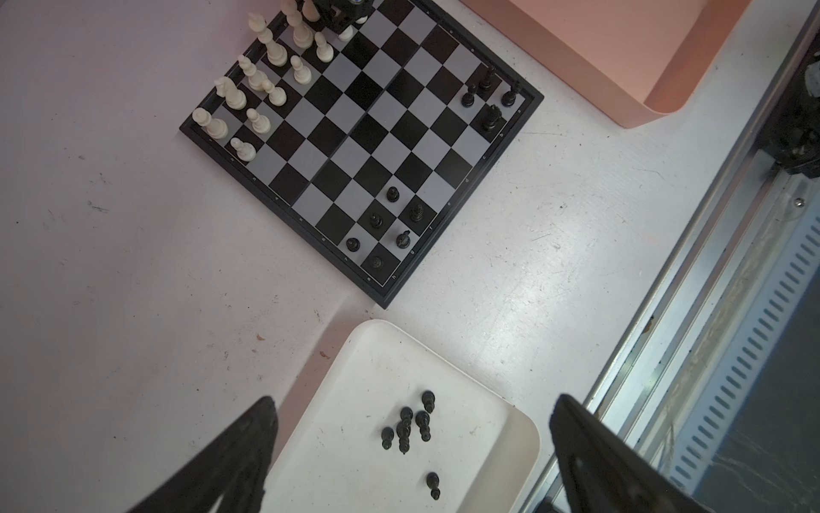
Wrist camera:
If the gripper pushed the white pawn at (215, 127) sideways away from itself, which way would the white pawn at (215, 127) slide, right or left, from the camera's view?

left

Where should a robot be, left or right of the white pawn at (215, 127), to push it away from the side edge of the picture it's nearest?

left

